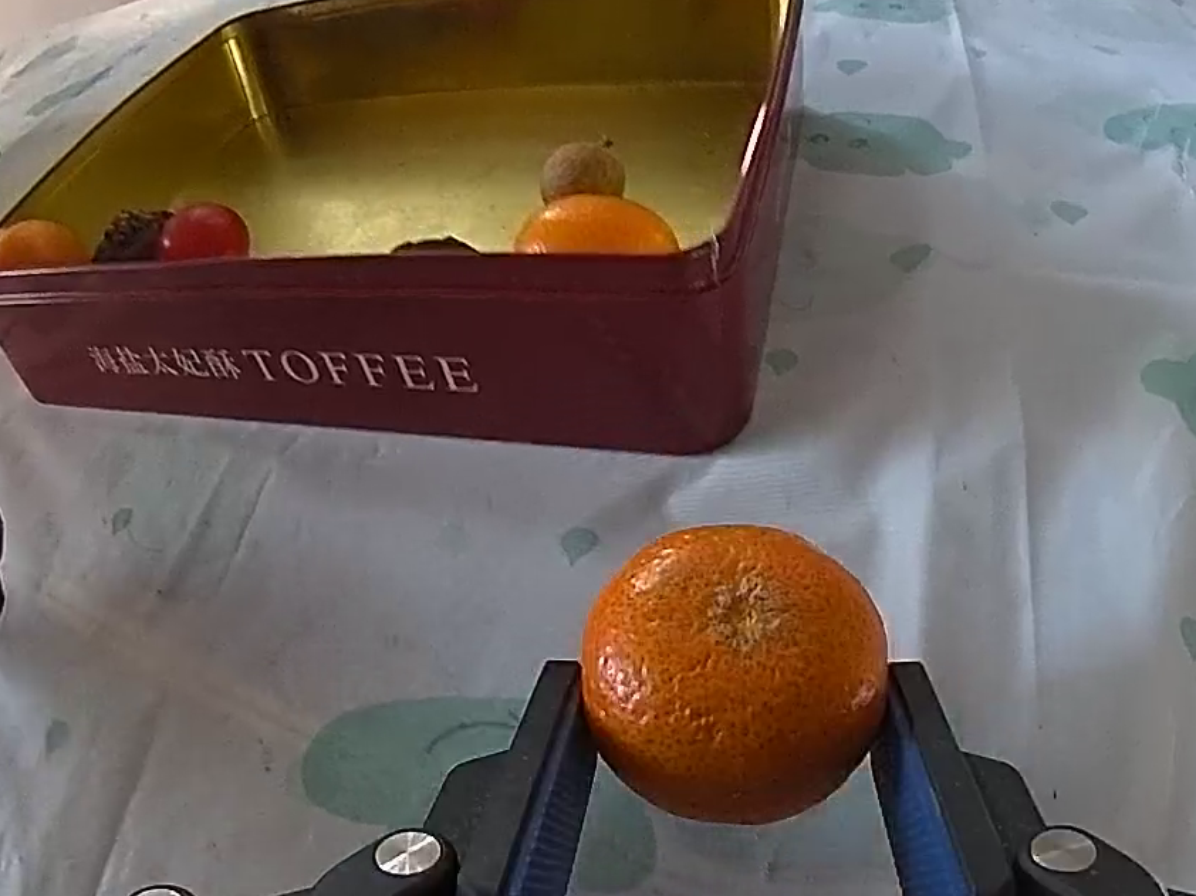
Operator: How wide do my fingers need to spread to hold the orange at (732,655)?
Robot: 38 millimetres.
Operator: Which is closer to where the photo was taken from, the red fruit at (203,232) or the orange at (732,655)?
Robot: The orange.
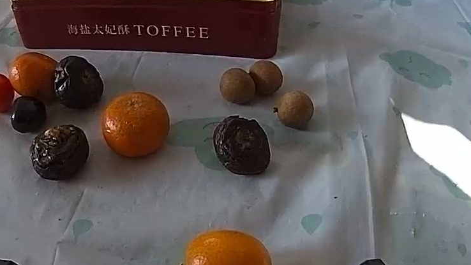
Operator: How wide do my fingers need to spread to hold the dark fruit at (240,144)?
Robot: 32 millimetres.
Operator: Which is closer to where the photo was taken from, the red toffee tin at (63,9) or the dark fruit at (240,144)?
Robot: The dark fruit.
